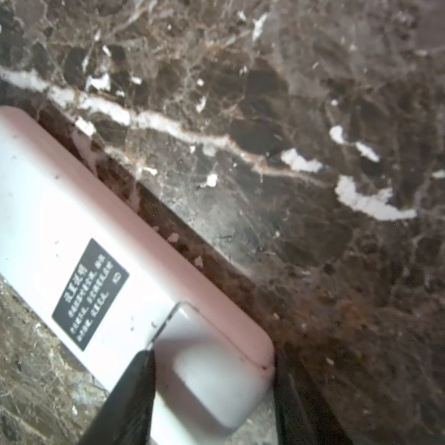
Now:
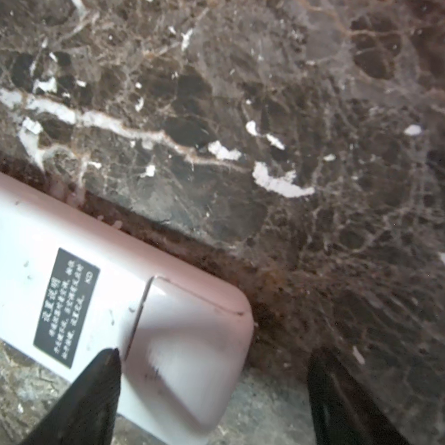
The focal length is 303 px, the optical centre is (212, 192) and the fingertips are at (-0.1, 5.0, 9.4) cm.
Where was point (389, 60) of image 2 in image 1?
out of view
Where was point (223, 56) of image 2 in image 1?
[304, 46]
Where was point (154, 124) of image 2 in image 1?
[217, 127]
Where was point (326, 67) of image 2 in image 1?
[443, 58]
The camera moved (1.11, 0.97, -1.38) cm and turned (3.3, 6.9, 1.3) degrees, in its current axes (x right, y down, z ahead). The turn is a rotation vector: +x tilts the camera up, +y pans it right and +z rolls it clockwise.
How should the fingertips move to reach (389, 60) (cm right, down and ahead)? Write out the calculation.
Match in image 1: out of view, so can't triangulate
Estimated depth ≈ 9.4 cm
Right of the camera ≈ 5.5 cm
Down from the camera ≈ -3.9 cm
Offset = (right, down, depth) − fingertips = (5.5, -3.9, 9.4) − (-0.1, 5.0, 9.4) = (5.6, -8.9, 0.0) cm
If I closed now, would that point be between the fingertips? no
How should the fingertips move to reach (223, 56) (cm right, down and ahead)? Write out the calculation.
Match in image 1: (304, 46)
Lens distortion: small
With the camera's turn undone = (304, 46) rotated by (-3.3, -6.9, -1.3) degrees = (261, 69)
Parallax in x = 261 − 223 = 38 px
Pixels from centre = 261 − 212 = 49 px
Depth = (focal length × move right − pixels from centre × move ahead) ÷ parallax = (303 × 1.11 − 49 × (-1.38)) ÷ 38 = (336.33 − (-67.62)) ÷ 38 = 403.95 ÷ 38 = 10.6 cm
Right of the camera ≈ 0.4 cm
Down from the camera ≈ -4.5 cm
Offset = (right, down, depth) − fingertips = (0.4, -4.5, 10.6) − (-0.1, 5.0, 9.4) = (0.5, -9.5, 1.2) cm
If I closed now, would that point be between the fingertips? no
